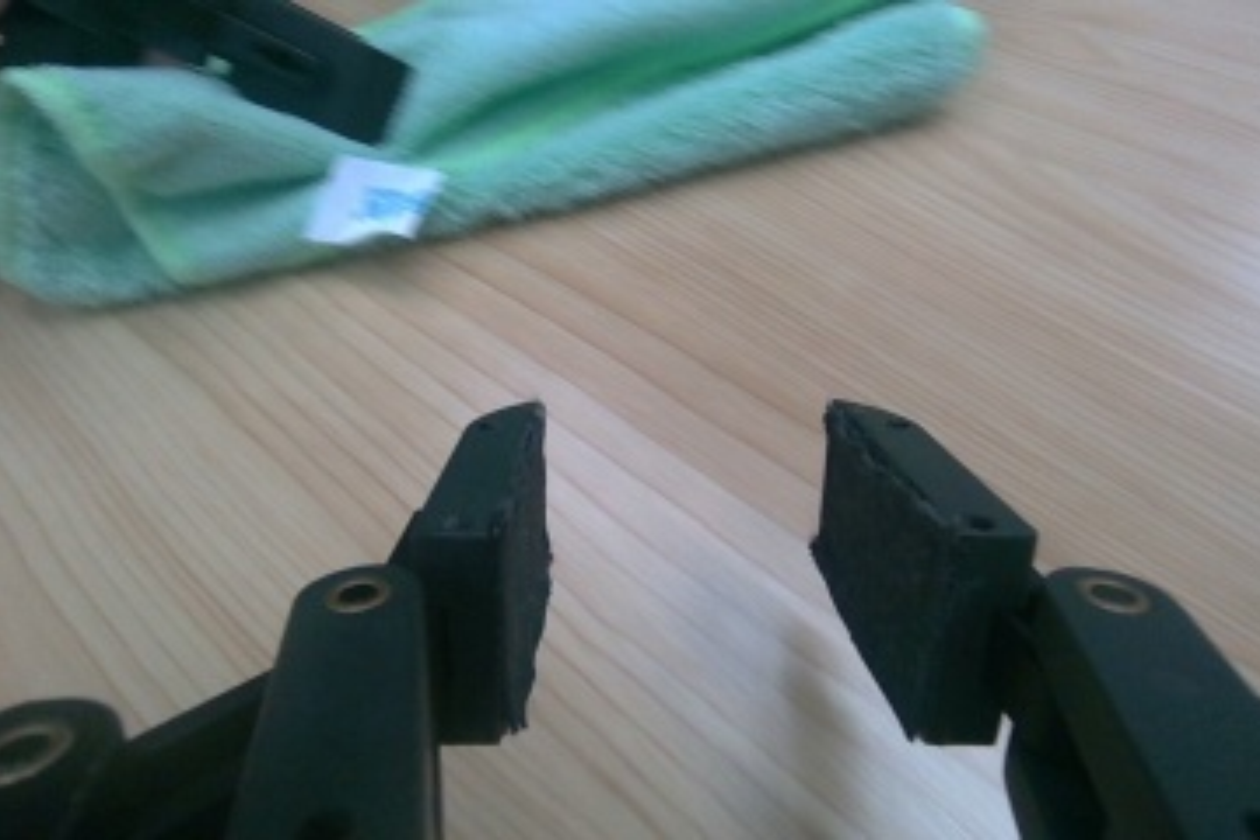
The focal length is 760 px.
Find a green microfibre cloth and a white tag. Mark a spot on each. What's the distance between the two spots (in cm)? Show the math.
Green microfibre cloth: at (575, 99), depth ≈ 20.1 cm
White tag: at (372, 201), depth ≈ 18.4 cm
Offset across the image ≈ 5.8 cm
Depth offset = 20.1 - 18.4 = 1.7 cm
Straight-line distance = sqrt(offset across the image^2 + depth offset^2) = sqrt(5.8^2 + 1.7^2) = 6.0 cm
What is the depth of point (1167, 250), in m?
0.170
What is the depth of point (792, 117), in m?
0.197
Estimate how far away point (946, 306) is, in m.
0.168
